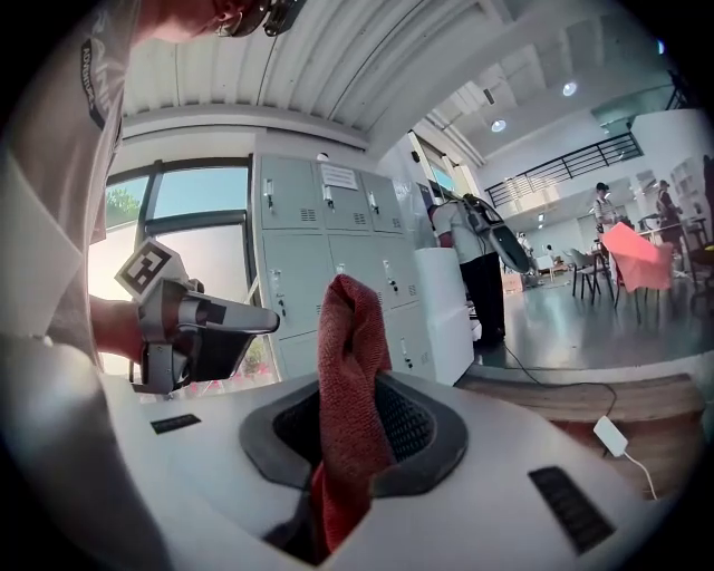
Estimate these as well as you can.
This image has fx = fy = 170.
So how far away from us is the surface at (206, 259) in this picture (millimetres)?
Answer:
1075 mm.
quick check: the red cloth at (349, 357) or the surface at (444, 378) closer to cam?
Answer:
The red cloth at (349, 357).
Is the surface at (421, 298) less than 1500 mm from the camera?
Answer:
Yes.
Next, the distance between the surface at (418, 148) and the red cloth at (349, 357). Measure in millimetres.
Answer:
4827 mm.
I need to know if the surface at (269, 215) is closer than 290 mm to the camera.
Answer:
No.
